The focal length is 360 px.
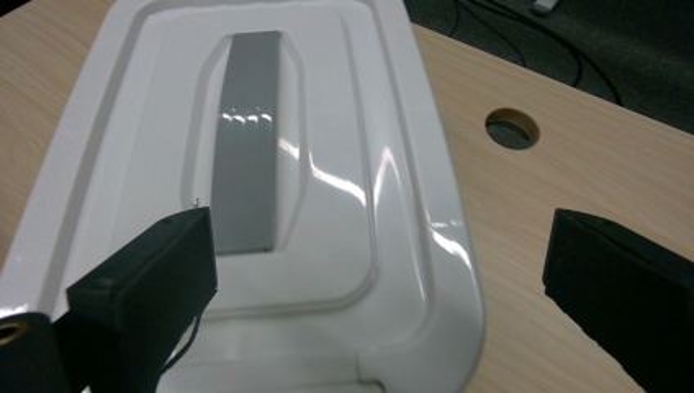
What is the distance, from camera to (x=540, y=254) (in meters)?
0.26

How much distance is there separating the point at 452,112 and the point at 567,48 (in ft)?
4.26

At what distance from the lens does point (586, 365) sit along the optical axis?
0.731 feet

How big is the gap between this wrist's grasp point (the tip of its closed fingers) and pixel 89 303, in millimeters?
76

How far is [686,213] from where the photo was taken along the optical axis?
28.0 centimetres

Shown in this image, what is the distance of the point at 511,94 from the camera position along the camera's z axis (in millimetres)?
346

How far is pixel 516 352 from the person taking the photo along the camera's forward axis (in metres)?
0.23

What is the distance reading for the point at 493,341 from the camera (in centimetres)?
22.9

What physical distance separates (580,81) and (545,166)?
3.901ft

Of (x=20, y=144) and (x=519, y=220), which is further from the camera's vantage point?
(x=20, y=144)

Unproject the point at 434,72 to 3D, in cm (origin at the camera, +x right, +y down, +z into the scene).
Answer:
(9.0, -12.5, 36.1)

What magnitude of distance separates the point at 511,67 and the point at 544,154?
0.11 metres

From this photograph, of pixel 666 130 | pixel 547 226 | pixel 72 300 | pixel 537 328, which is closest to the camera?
pixel 72 300

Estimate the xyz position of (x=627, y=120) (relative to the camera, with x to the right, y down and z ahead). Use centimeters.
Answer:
(26.2, -7.1, 32.8)

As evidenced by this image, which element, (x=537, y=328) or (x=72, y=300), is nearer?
(x=72, y=300)

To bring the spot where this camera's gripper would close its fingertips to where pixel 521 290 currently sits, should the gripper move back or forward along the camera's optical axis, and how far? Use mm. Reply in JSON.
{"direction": "forward", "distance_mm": 136}

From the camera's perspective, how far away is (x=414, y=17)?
1410mm

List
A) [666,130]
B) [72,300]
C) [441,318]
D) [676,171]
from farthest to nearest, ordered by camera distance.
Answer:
[666,130] → [676,171] → [441,318] → [72,300]

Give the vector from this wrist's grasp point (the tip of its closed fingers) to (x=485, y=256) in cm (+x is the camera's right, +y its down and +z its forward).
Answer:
(9.5, 3.8, 15.3)

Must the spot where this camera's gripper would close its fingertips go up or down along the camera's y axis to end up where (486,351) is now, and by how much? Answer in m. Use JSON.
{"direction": "down", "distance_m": 0.093}

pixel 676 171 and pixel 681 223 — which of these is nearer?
pixel 681 223

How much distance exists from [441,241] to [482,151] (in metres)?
0.19

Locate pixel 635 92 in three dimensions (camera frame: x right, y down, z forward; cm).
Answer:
(98.5, -35.2, 120.1)

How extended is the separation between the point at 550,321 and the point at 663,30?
1.71 meters

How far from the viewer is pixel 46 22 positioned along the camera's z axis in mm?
401

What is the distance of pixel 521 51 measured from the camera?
1.30 meters

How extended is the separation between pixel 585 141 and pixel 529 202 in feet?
0.29
